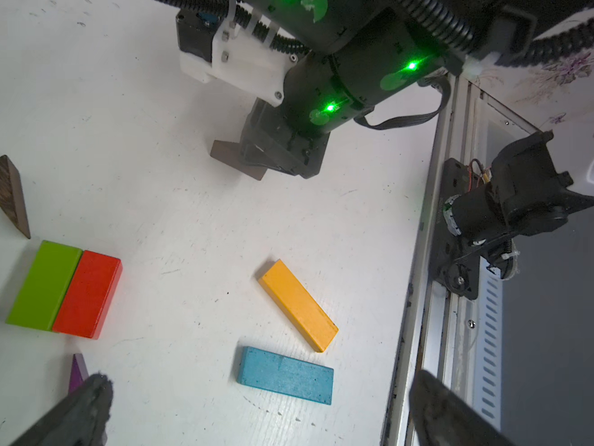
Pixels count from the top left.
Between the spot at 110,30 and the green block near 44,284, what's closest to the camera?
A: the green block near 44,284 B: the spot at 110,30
A
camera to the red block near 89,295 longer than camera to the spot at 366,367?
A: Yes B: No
B
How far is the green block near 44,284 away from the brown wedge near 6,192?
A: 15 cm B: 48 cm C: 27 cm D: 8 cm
D
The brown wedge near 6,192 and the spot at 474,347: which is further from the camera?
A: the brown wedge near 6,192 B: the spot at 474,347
B
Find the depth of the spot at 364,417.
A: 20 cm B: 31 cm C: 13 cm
B
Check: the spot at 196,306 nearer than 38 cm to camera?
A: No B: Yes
B
